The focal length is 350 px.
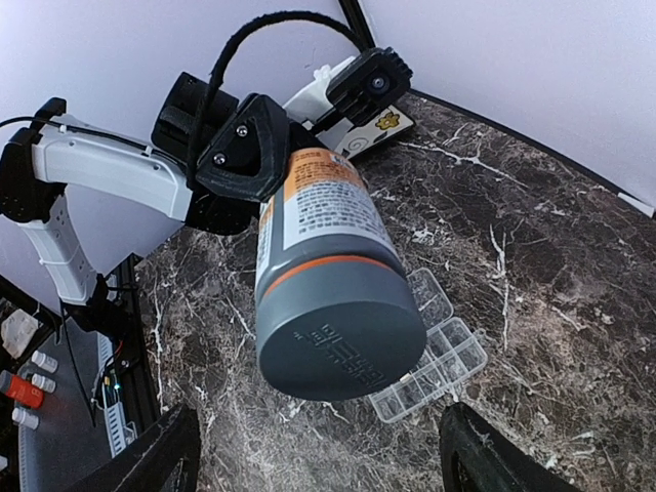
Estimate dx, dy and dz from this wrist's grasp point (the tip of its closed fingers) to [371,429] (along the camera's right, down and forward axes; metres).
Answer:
(0.057, 0.143, 0.243)

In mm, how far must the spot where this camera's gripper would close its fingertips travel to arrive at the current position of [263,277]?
48

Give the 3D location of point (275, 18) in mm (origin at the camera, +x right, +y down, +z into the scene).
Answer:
(-25, -135, 177)

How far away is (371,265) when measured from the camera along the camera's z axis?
3.81 inches

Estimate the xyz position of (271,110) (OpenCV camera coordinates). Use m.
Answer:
(-0.027, -0.077, 0.187)

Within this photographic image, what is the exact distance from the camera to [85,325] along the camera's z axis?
1.623 ft

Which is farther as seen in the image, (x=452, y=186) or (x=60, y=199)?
(x=452, y=186)

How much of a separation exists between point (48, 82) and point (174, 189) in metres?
0.463

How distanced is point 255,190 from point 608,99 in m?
0.463

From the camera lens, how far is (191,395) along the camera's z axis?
45.1 centimetres

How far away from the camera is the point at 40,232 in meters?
0.345

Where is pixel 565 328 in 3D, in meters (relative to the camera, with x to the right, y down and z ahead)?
(0.267, 0.088, 0.308)

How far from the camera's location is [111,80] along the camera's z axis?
0.532m

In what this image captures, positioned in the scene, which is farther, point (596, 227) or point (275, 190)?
point (596, 227)

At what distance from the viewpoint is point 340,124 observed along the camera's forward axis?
0.767 feet

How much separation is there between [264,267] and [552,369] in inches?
13.27

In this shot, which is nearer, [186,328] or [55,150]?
[55,150]

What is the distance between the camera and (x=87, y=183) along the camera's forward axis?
0.311 meters

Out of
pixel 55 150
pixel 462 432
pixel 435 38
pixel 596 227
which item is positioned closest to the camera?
pixel 462 432

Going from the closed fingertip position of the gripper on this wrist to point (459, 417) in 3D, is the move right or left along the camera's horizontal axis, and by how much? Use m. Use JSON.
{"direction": "right", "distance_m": 0.039}

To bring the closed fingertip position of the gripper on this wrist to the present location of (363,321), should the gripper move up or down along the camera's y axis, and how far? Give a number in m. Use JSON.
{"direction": "up", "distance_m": 0.033}

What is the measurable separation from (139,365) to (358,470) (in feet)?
1.327

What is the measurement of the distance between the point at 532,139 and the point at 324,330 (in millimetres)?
552

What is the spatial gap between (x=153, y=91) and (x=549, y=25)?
0.676 meters

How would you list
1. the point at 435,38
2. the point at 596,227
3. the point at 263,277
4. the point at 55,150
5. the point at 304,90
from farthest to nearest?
the point at 435,38
the point at 596,227
the point at 55,150
the point at 304,90
the point at 263,277

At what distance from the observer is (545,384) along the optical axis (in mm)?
286

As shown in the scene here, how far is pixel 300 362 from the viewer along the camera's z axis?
0.097 meters
